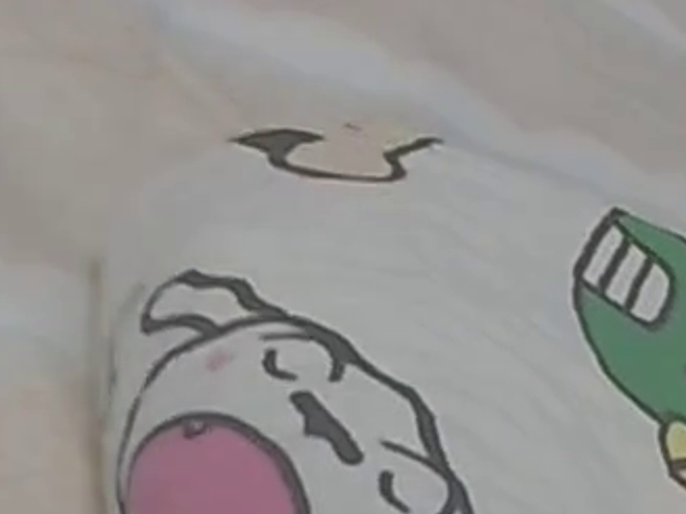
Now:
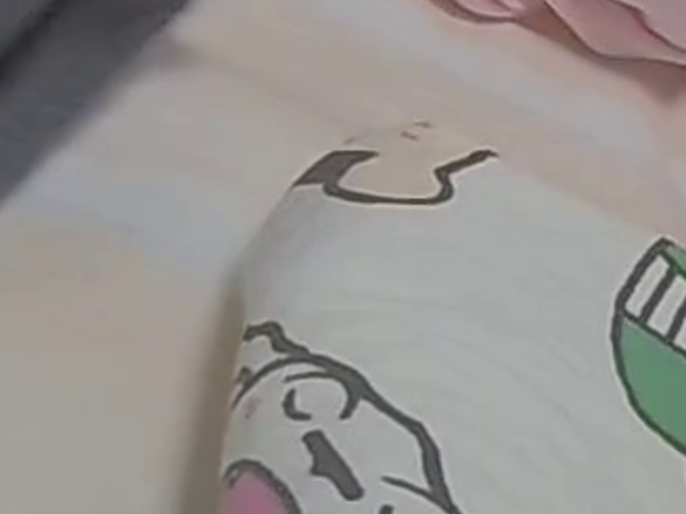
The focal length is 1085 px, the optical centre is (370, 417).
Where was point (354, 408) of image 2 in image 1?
moved
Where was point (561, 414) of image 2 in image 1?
moved
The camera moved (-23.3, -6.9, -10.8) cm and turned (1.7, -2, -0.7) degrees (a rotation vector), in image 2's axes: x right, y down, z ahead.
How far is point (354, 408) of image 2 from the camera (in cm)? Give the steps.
Same point in image 1: it moved, so can't triangulate
Estimated depth ≈ 10.1 cm
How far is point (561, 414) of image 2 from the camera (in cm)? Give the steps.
Same point in image 1: it moved, so can't triangulate
Estimated depth ≈ 11.3 cm
